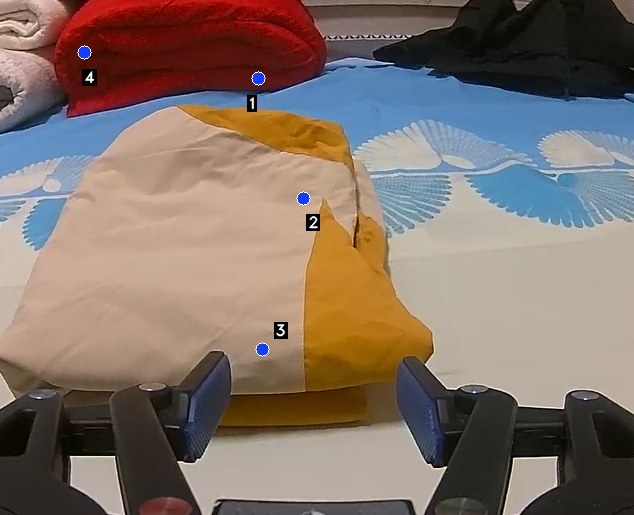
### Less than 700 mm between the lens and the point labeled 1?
Nope

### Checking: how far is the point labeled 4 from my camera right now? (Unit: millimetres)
891 mm

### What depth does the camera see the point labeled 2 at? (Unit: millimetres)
465 mm

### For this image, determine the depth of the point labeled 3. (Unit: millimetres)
297 mm

